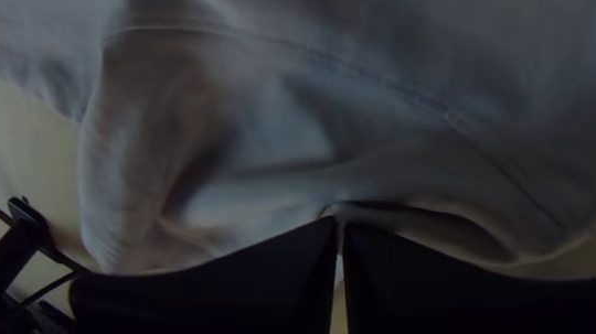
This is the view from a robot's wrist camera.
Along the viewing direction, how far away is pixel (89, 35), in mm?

about 117 millimeters

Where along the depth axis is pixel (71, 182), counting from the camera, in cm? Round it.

about 19 centimeters

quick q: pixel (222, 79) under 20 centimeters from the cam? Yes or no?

yes

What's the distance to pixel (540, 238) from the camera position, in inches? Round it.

about 5 inches

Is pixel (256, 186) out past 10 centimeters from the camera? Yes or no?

yes

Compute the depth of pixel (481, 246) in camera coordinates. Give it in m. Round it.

about 0.13 meters

